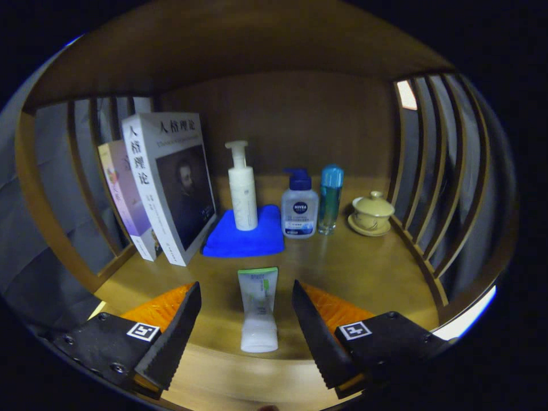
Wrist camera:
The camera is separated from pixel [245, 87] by 29.1cm.
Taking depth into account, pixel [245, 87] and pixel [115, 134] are 26.5cm apart.
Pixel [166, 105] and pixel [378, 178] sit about 49.9cm from each other.
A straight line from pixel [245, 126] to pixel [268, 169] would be 11.1cm long.
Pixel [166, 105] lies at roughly 31.4cm from the camera.
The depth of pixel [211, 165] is 37.9cm.
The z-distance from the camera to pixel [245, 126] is 33.4cm.
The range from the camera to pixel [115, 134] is 22.0cm.
